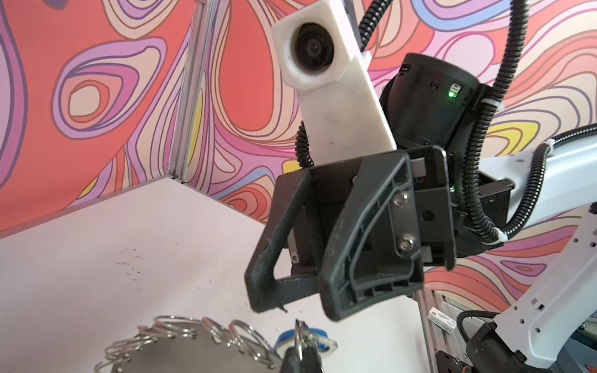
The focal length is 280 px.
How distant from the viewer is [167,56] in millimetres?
662

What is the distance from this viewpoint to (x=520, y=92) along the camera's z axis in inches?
22.31

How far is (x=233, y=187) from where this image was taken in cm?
80.4

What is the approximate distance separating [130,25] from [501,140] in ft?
2.526

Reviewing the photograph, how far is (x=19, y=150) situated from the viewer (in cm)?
44.3

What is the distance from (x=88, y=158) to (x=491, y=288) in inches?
37.20

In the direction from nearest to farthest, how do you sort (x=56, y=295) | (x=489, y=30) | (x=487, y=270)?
(x=56, y=295) < (x=489, y=30) < (x=487, y=270)

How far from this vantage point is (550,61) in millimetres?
543

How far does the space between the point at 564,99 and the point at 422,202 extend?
2.046 ft

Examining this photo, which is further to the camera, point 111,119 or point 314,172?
point 111,119

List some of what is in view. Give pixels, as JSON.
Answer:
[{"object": "blue key tag", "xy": [320, 347]}]

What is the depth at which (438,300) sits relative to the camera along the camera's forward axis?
0.690 metres

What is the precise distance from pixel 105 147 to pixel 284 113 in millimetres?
394

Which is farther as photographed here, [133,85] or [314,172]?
[133,85]

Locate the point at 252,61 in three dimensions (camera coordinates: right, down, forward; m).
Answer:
(-0.111, -0.280, 0.703)

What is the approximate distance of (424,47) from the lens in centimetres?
59.4

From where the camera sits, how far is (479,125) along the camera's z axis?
19.0 centimetres

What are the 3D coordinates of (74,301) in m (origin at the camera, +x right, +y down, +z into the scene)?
(-0.304, 0.147, 0.373)
